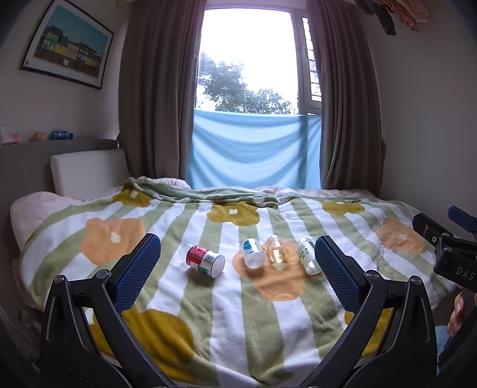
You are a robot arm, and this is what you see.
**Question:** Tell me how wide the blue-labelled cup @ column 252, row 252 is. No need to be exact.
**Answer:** 6 centimetres

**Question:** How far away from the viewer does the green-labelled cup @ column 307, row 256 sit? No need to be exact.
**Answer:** 45 centimetres

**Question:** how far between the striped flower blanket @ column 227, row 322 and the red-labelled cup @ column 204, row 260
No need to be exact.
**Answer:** 18 centimetres

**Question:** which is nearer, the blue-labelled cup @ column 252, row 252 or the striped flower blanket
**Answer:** the striped flower blanket

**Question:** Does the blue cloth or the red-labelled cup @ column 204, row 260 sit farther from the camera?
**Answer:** the blue cloth

